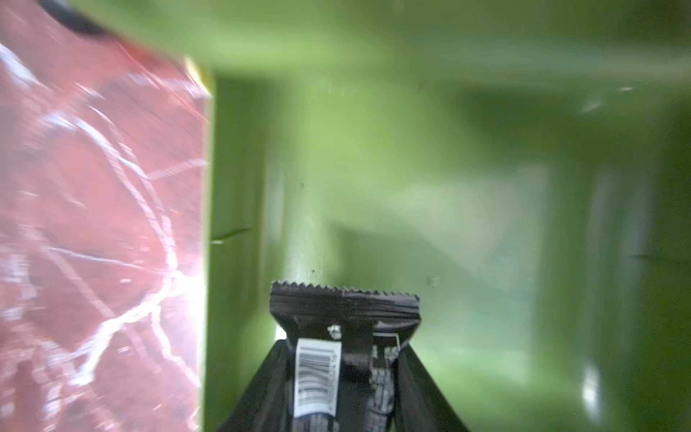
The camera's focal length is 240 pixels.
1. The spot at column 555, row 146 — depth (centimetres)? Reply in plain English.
The spot at column 555, row 146 is at a depth of 12.5 centimetres.
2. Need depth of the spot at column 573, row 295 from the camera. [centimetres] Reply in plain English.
The spot at column 573, row 295 appears at a camera distance of 12.8 centimetres.
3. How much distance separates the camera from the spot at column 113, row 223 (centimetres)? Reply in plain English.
In camera coordinates, the spot at column 113, row 223 has a depth of 13.6 centimetres.
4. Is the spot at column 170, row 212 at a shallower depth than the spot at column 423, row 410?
No
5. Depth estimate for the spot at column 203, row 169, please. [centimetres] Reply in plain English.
In this image, the depth of the spot at column 203, row 169 is roughly 13.5 centimetres.
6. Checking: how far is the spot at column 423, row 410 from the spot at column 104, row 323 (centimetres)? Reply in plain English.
distance from the spot at column 423, row 410 to the spot at column 104, row 323 is roughly 17.2 centimetres
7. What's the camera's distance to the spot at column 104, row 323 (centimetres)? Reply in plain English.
The spot at column 104, row 323 appears at a camera distance of 13.7 centimetres.
